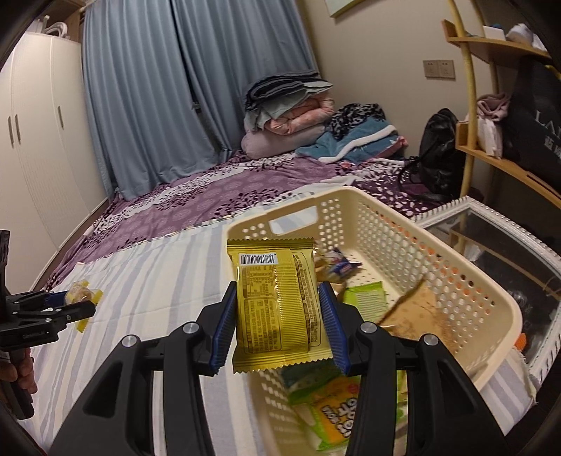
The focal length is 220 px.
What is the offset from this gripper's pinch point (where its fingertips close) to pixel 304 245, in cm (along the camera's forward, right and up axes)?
(0.7, 1.4, 2.8)

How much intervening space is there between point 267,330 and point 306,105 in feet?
4.501

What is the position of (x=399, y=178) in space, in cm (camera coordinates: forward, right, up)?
(70.8, 44.8, 20.0)

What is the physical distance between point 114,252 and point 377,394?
1033 millimetres

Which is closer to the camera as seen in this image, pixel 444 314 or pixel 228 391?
pixel 444 314

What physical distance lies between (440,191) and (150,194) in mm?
1661

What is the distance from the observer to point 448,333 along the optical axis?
0.137m

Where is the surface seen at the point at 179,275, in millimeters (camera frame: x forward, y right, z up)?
(392, -200, -87)

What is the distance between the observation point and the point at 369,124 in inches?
39.76

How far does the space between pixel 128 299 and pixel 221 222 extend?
1.448 feet

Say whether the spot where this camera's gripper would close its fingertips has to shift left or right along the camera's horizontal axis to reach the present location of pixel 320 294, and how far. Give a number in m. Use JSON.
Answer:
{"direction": "right", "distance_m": 0.020}

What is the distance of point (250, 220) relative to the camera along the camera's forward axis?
28.2 cm

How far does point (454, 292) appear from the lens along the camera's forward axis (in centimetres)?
14.5

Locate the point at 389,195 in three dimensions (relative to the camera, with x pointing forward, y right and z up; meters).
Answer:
(0.662, 0.370, 0.121)

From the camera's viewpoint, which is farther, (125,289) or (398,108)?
(398,108)

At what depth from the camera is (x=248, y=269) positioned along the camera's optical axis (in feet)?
0.384

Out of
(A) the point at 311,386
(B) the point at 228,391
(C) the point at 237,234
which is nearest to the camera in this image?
(A) the point at 311,386

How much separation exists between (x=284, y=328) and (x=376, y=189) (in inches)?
28.23

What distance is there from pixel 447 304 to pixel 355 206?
0.186 metres

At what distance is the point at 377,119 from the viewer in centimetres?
101.0

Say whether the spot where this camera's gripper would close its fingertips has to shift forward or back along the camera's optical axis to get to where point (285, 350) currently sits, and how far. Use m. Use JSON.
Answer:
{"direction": "back", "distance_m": 0.034}

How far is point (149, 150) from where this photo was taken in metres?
1.281

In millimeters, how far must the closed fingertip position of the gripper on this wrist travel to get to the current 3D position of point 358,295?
122

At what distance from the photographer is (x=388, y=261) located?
0.252 m

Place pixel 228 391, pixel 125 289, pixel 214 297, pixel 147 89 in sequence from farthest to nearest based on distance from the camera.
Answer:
pixel 147 89 → pixel 125 289 → pixel 214 297 → pixel 228 391

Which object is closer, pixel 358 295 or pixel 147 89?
pixel 358 295

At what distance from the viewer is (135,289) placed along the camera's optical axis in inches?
14.87
